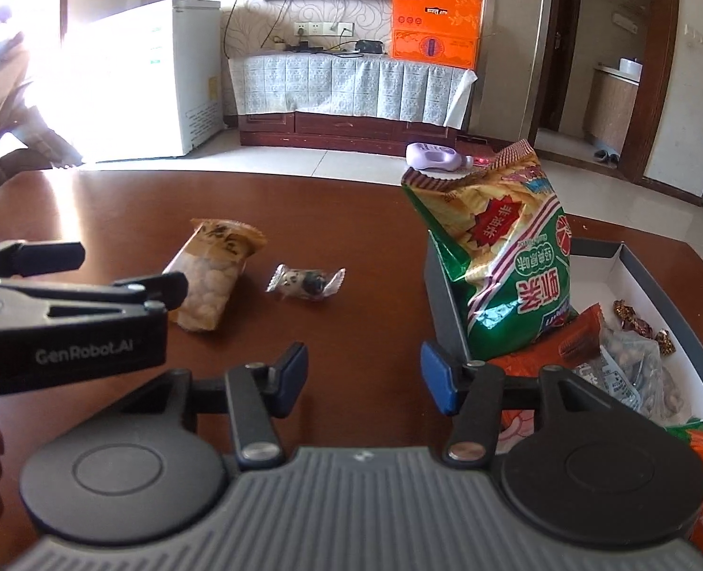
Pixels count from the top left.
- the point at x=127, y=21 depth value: 44.1 in.
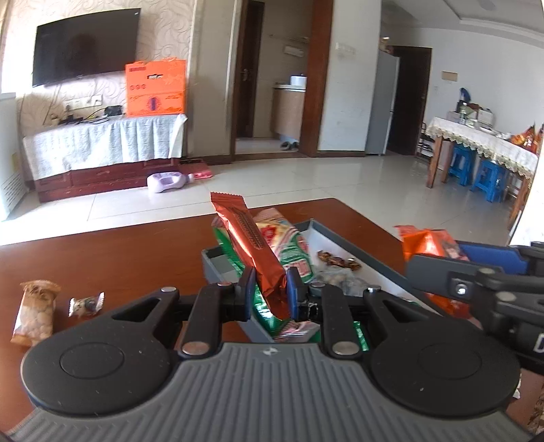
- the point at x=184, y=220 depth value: 16.3 in.
